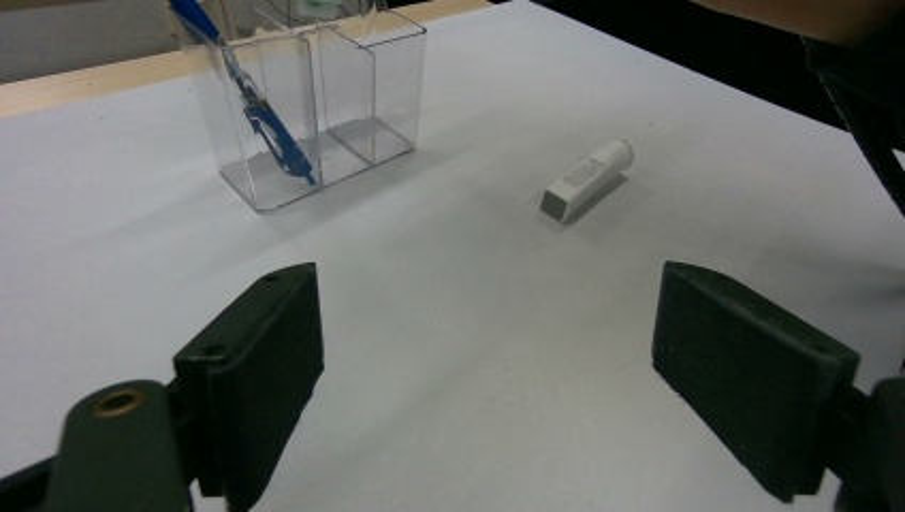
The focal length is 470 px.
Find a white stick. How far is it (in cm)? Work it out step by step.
Location: (585, 180)
Opposite edges: (574, 165), (598, 192)
Size in pixels = sqrt((598 - 574)**2 + (192 - 165)**2) = 36 px
Actual size ~ 2.5 cm
Depth = focal length * actual size / size in pixels = 470 * 2.5 / 36 = 32.6 cm
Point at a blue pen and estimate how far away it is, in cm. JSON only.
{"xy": [265, 120], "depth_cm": 24.2}
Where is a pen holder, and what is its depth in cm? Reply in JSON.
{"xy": [366, 97], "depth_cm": 27.9}
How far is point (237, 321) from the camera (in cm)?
7.3
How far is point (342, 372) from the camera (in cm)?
21.4
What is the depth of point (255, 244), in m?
0.26
